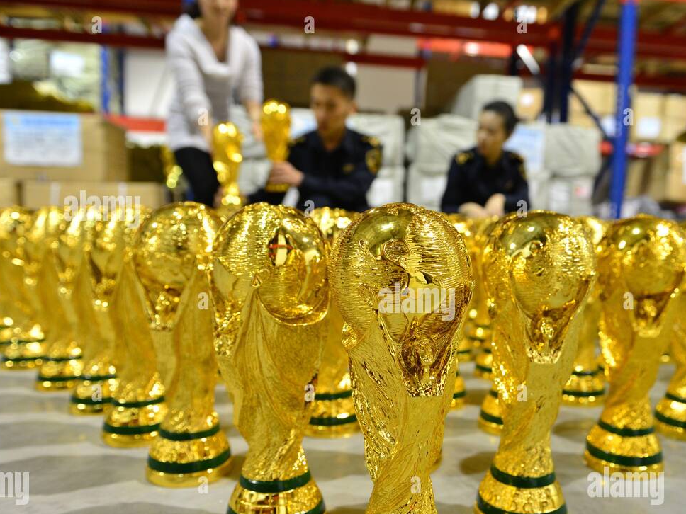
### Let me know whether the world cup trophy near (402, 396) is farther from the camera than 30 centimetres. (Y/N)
Y

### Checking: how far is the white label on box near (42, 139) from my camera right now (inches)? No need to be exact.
86 inches

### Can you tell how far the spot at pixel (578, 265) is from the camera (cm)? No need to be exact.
78 centimetres

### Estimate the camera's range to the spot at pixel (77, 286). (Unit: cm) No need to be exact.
111 centimetres

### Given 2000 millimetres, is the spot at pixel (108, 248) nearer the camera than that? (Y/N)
Y

